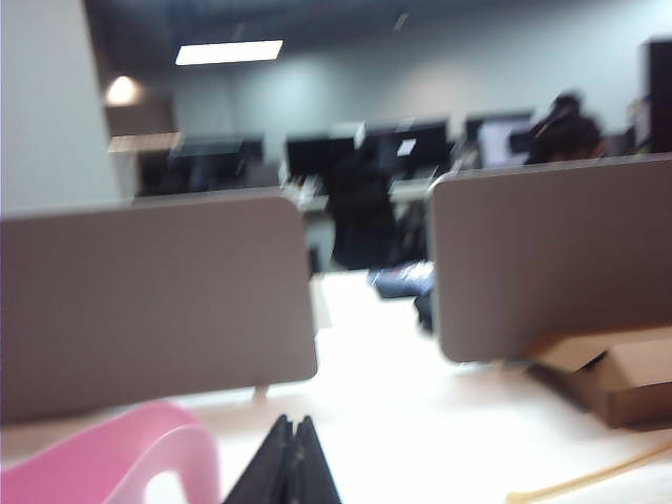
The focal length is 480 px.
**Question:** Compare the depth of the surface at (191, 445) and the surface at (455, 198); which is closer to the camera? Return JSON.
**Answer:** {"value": "surface at (191, 445)"}

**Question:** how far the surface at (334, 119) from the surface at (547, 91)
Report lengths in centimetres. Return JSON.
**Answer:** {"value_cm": 204.1}

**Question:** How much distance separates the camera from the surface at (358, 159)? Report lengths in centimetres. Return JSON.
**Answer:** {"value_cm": 311.7}

